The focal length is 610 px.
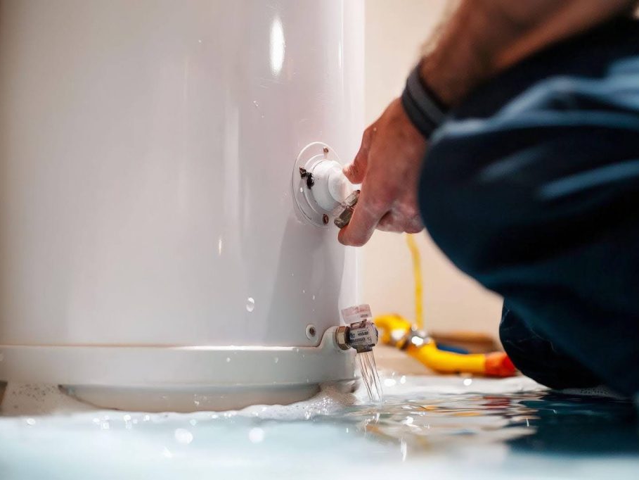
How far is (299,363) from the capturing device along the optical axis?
0.53m

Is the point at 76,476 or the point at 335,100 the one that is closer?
the point at 76,476

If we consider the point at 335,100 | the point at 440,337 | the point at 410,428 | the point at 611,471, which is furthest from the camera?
the point at 440,337

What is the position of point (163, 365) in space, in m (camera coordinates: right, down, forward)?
(-0.12, 0.10, 0.47)

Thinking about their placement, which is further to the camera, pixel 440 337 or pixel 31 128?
pixel 440 337

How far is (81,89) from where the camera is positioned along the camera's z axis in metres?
0.52

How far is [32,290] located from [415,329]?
71 cm

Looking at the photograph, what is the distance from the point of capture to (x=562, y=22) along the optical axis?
0.32 m

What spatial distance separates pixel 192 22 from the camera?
512 mm

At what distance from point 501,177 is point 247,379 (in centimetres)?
29

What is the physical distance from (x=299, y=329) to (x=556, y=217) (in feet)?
0.98

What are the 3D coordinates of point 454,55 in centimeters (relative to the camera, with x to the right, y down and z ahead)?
(8, -11, 36)

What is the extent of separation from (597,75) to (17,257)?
0.48 m

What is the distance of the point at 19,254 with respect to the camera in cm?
53

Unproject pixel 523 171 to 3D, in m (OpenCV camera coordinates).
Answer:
(0.10, -0.03, 0.29)

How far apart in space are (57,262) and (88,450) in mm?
219

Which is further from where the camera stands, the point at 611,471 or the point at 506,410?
the point at 506,410

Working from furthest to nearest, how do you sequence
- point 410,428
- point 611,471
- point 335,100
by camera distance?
1. point 335,100
2. point 410,428
3. point 611,471

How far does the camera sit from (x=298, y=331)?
53 cm

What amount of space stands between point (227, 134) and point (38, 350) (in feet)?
0.78

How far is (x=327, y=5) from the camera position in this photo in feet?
1.95

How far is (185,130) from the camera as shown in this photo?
1.65 feet

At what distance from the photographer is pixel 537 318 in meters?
0.32
